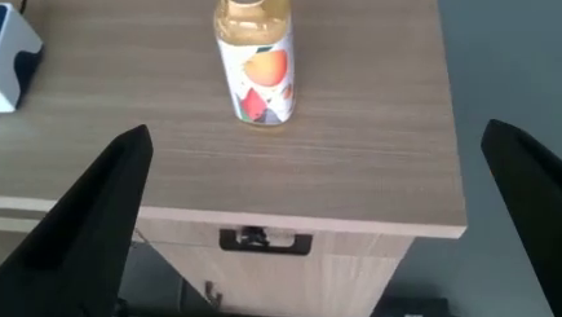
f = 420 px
If I'm looking through this camera, how far away is the black latch near (x=246, y=238)? (Unit: m) Round it. Answer: I'd say 0.47 meters.
Does the spot at pixel (x=468, y=105) or the spot at pixel (x=308, y=308) sit farther from the camera? Answer: I'd go with the spot at pixel (x=468, y=105).
Compute the depth of the spot at pixel (x=395, y=71) in camera coordinates. (Unit: m) Round it. Answer: 0.49 meters.
Need depth of the spot at pixel (x=357, y=162) from the camera. (Unit: m) Round it. Answer: That's 0.44 meters.
From the camera, how far is the spot at pixel (x=405, y=159)? (Unit: m) Round it. Answer: Depth: 0.44 meters.
